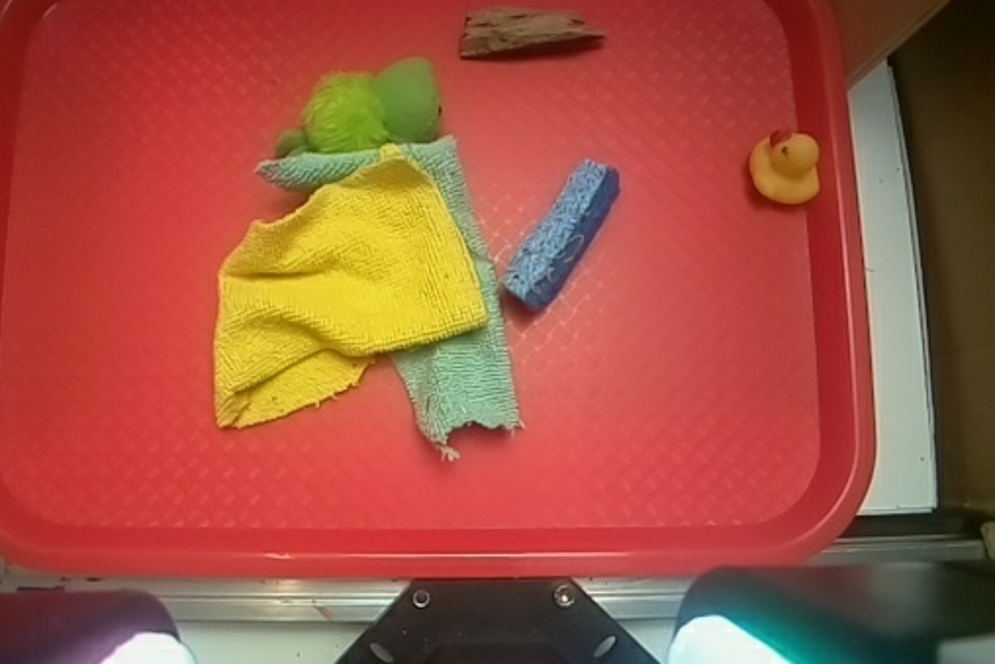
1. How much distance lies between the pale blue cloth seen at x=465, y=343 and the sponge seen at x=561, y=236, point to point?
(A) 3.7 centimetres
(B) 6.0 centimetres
B
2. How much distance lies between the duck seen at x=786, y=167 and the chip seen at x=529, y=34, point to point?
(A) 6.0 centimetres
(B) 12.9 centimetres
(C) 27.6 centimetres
B
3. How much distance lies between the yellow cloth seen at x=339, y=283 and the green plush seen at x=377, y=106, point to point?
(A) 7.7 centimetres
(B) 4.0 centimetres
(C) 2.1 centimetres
A
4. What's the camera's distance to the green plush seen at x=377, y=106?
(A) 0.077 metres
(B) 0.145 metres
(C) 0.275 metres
C
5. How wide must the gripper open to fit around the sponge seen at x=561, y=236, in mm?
23 millimetres
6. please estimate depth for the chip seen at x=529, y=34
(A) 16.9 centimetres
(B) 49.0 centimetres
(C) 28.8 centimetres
C
